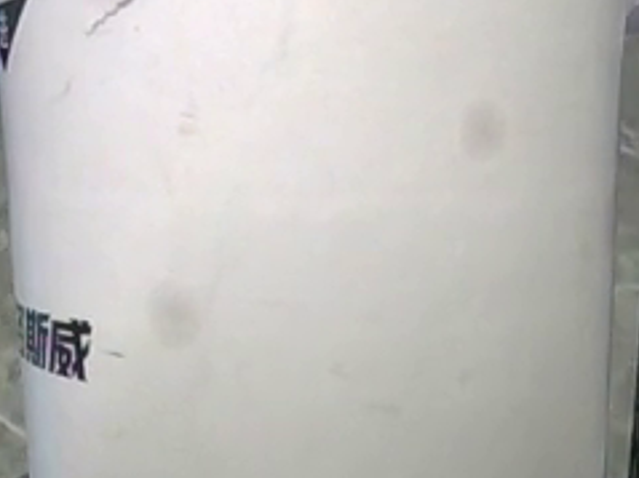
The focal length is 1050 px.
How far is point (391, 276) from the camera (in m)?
0.09
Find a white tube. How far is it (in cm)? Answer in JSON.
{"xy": [314, 137], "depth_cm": 8.1}
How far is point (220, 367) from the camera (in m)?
0.09
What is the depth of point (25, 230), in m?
0.10
